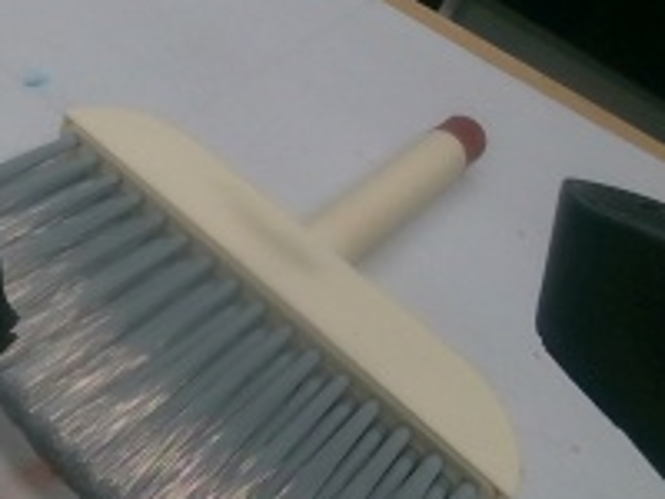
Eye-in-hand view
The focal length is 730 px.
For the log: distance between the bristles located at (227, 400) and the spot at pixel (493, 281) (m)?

Around 0.145 meters.

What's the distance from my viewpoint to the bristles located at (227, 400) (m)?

Around 0.174 meters.

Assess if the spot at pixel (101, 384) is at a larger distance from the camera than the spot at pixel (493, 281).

No.

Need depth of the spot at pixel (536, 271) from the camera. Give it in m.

Around 0.308 meters.

